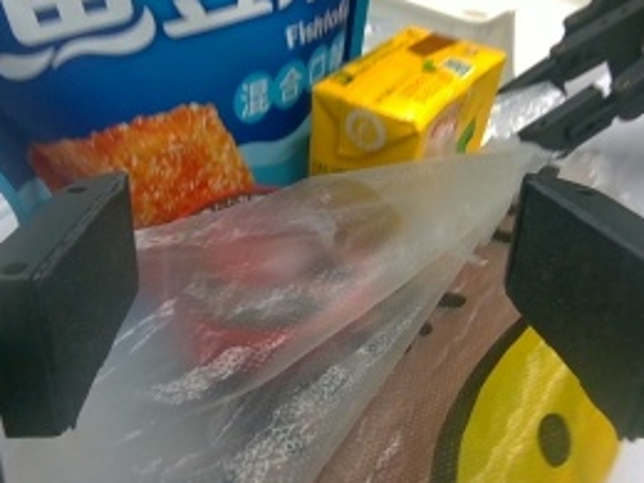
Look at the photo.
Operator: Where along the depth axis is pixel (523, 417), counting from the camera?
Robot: 14.5 centimeters
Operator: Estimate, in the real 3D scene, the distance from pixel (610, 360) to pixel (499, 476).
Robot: 6.5 centimeters
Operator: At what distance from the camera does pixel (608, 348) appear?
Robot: 8.2 centimeters
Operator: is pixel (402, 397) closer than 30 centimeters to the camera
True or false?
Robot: true
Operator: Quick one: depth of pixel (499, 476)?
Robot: 13.4 centimeters
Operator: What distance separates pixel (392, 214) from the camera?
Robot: 17.8 centimeters
